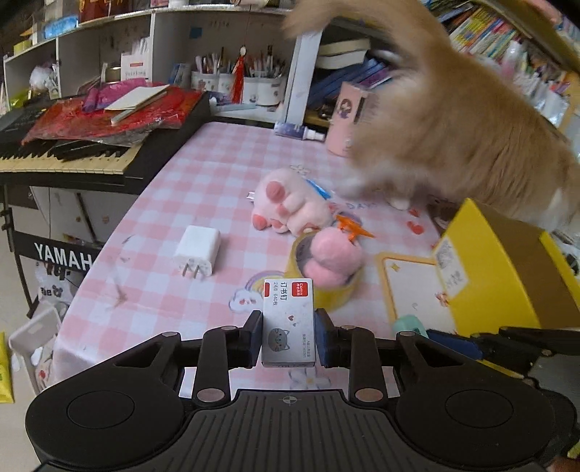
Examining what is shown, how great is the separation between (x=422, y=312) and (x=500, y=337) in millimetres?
162

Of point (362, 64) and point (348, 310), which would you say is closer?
point (348, 310)

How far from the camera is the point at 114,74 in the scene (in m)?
0.625

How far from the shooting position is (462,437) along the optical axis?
0.128 feet

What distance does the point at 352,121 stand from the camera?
20.52 inches

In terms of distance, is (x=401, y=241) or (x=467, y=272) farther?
(x=401, y=241)

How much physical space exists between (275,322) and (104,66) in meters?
1.098

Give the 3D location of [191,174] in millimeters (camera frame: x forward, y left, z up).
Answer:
(437, 173, 132)

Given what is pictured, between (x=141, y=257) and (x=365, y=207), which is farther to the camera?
(x=365, y=207)

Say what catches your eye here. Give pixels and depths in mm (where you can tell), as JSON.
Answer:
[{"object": "pink checked tablecloth", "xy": [174, 203], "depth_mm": 376}, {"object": "white charger", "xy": [198, 251], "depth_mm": 290}, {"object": "fluffy ginger cat", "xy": [453, 120]}, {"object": "pink plush paw", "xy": [290, 207], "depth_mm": 327}, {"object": "keyboard", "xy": [69, 156], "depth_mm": 385}, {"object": "small grey staple box", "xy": [288, 321], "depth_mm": 145}]

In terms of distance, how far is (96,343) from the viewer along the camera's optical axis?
21.3 cm

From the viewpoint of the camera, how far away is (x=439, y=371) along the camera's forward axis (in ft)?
0.212

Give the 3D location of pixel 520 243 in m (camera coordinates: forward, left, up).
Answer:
(0.371, -0.428, 0.014)

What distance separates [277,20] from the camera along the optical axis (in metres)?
0.636

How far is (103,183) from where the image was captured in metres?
0.402

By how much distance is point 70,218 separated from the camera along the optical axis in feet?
3.039

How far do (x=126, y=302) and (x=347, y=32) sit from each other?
2.453 feet

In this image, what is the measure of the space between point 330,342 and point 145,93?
683mm
